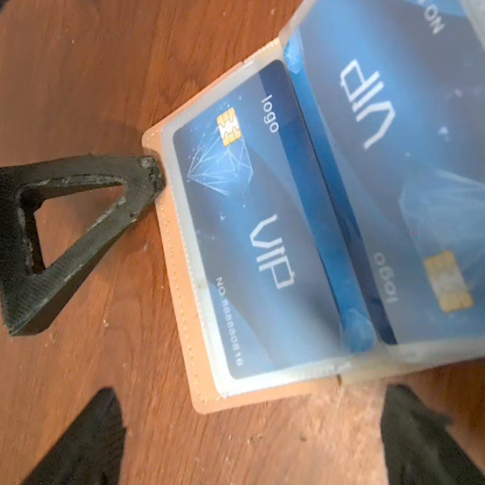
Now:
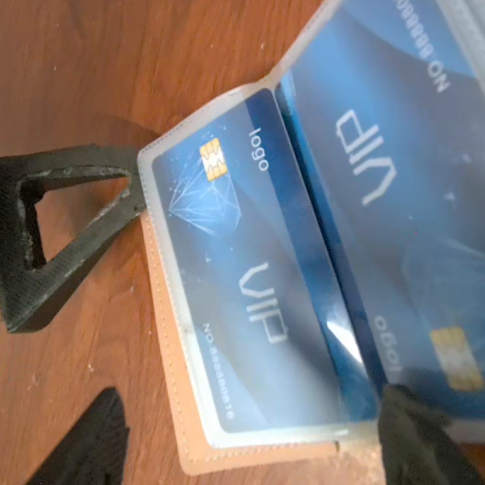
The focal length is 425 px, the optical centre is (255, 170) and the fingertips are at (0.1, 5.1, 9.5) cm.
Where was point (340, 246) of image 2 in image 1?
[343, 190]
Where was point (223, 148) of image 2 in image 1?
[238, 116]
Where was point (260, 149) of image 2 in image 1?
[272, 113]
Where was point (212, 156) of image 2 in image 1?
[228, 124]
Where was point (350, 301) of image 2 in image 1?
[351, 241]
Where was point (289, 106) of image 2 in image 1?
[297, 64]
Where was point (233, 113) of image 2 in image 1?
[247, 84]
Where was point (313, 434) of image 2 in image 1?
[317, 370]
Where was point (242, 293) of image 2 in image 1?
[253, 245]
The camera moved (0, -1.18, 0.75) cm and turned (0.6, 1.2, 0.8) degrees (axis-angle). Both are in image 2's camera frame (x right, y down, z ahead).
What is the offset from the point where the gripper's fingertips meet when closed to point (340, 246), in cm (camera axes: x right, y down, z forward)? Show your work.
In image 1: (343, 190)
Lens distortion: small
With the camera's turn undone = (343, 190) rotated by (-0.6, -1.2, -0.8) degrees = (334, 193)
Disparity in y = 193 - 246 = -53 px
Pixels from centre = 193 - 170 = 23 px
Depth = (focal length * move down - pixels from centre * move ahead) / disparity = (425 * (-1.18) - 23 * 0.75) / (-53) = (-501.5 - 17.25) / (-53) = -518.75 / (-53) = 9.8 cm
Right of the camera ≈ 2.0 cm
Down from the camera ≈ 1.6 cm
From the fingertips = (right, down, depth) - fingertips = (2.0, 1.6, 9.8) - (0.1, 5.1, 9.5) = (1.9, -3.5, 0.3) cm
Would the fingertips close on that exact spot? no
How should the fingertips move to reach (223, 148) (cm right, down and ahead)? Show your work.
In image 1: (238, 116)
Lens distortion: small, but non-square pixels can throw off triangulation
Depth by eye ≈ 12.4 cm
Right of the camera = (x - centre x) * depth / focal length = (223 - 255) * 12.4 / 425 = -0.9 cm
Down from the camera = (y - centre y) * depth / focal length = (148 - 170) * 12.4 / 425 = -0.6 cm
From the fingertips = (right, down, depth) - fingertips = (-0.9, -0.6, 12.4) - (0.1, 5.1, 9.5) = (-1.0, -5.7, 2.9) cm
Would the fingertips close on that exact spot? no
